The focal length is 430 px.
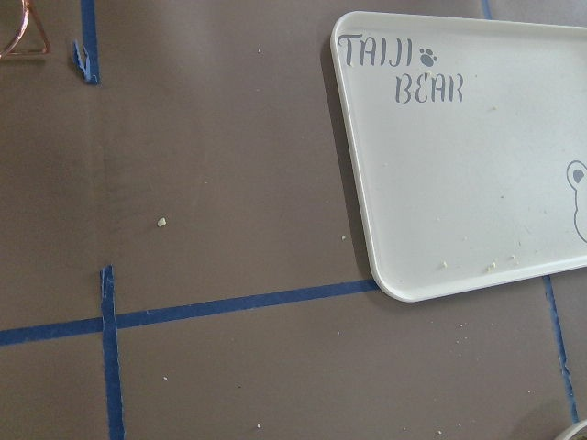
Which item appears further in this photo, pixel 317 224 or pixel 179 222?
pixel 317 224

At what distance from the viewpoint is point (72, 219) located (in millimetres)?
296

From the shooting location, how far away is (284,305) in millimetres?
333

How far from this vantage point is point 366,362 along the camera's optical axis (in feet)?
1.136

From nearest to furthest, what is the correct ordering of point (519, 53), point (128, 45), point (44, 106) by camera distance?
point (44, 106), point (128, 45), point (519, 53)

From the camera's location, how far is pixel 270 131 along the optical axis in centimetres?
35.3

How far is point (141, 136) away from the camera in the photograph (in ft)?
1.050

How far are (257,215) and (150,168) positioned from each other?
0.087 metres

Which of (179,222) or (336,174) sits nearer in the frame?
(179,222)

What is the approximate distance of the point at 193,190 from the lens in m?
0.325

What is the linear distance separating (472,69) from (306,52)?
0.179 meters

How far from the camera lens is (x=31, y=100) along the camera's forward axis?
0.985ft

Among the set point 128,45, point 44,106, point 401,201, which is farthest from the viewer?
point 401,201

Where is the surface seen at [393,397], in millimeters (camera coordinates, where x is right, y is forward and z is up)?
(82, 349, -143)

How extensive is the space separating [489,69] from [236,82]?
0.879 ft

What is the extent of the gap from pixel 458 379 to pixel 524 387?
0.241 ft

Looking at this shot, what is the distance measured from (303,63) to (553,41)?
30.9 centimetres

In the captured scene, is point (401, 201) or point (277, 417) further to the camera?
point (401, 201)

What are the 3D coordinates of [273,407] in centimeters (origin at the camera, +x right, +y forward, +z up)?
(-1.5, 31.7, -13.8)

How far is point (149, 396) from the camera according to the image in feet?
0.959

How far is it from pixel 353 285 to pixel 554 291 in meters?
0.219

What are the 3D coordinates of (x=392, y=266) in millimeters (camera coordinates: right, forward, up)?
(84, 366, -38)

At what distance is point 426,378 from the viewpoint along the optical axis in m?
0.361
